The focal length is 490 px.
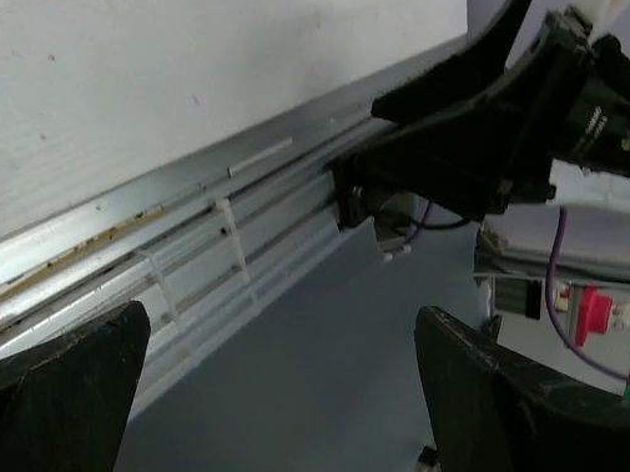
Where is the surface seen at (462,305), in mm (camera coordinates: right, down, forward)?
(229, 109, 769)

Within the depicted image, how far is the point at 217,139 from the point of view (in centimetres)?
32.2

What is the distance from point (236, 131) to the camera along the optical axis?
1.099 ft

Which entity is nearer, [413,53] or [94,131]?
[94,131]

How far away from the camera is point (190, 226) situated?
12.66 inches

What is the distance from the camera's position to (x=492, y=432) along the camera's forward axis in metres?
0.089

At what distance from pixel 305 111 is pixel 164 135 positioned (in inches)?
5.32

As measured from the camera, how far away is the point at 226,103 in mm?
323

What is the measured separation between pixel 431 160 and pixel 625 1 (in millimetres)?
119

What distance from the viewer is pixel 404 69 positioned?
50.5 centimetres

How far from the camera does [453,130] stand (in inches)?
10.53

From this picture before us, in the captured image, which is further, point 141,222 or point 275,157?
point 275,157

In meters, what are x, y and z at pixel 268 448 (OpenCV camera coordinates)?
(-0.041, 0.187, 0.419)

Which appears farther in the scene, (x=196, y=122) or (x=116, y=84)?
(x=196, y=122)

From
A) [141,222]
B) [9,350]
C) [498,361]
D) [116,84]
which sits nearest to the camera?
[498,361]

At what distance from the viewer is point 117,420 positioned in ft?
0.406

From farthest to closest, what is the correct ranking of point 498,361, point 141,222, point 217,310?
point 217,310, point 141,222, point 498,361

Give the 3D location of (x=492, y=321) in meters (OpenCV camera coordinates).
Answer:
(0.312, 0.151, 0.869)

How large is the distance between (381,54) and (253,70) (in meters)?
0.172

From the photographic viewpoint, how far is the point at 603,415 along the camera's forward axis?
66mm

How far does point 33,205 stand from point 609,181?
421 mm

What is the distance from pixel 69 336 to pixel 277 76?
0.286 meters

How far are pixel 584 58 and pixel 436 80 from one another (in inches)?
4.67
